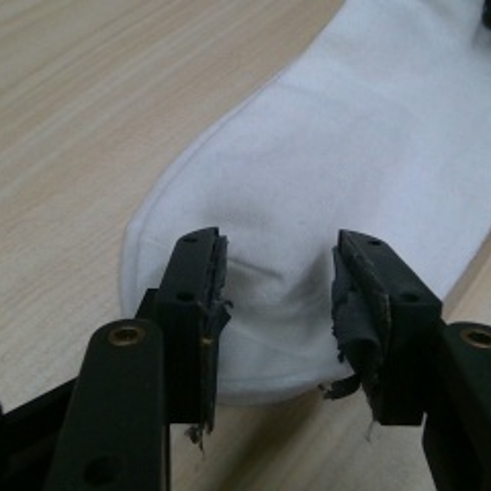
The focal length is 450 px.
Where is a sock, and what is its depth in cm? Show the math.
Pixel: (383, 144)
Edges: (272, 82), (461, 272)
Span in pixels = sqrt((461 - 272)^2 + (272 - 82)^2) = 268 px
Actual span ≈ 7.9 cm
Distance = focal length * actual span / span in pixels = 450 * 7.9 / 268 = 13.3 cm
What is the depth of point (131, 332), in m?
0.07
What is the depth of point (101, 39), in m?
0.16
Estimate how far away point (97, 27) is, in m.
0.17
